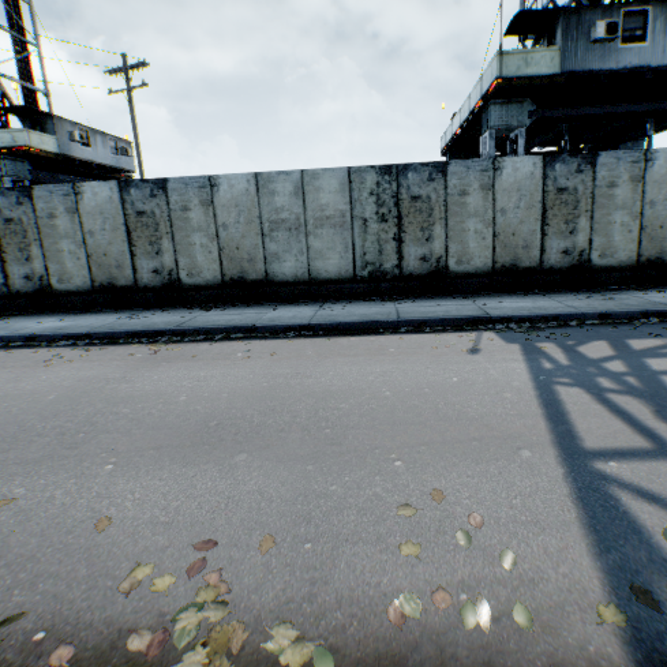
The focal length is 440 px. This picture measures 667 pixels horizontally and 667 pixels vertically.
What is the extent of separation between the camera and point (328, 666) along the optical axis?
6.91 feet

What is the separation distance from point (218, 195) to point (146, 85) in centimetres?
1123

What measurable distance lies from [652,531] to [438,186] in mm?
9692

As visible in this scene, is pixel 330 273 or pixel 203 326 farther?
pixel 330 273

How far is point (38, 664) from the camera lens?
2279 mm

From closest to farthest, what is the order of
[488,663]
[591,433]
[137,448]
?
[488,663]
[591,433]
[137,448]

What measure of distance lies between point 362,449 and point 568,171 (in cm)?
999

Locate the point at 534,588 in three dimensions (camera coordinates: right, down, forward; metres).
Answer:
(1.13, 1.44, 2.41)

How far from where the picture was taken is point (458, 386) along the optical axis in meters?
5.52

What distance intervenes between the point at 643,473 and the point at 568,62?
47.4ft

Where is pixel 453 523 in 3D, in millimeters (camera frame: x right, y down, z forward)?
(841, 1316, 3008)

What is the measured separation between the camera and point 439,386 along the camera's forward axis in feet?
18.3

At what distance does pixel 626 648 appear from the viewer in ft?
6.65

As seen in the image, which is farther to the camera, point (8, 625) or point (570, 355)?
point (570, 355)

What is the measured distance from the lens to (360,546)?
2.87 metres

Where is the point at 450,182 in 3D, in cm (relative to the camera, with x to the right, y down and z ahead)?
(302, -388, 1093)

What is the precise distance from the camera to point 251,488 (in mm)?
3639

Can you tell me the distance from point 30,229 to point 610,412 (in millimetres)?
14211

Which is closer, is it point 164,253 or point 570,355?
point 570,355

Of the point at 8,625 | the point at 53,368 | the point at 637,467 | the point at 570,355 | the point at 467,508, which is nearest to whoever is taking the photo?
the point at 8,625

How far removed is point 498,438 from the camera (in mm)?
4122

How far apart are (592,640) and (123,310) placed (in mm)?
12734

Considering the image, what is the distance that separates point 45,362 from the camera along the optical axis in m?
8.19
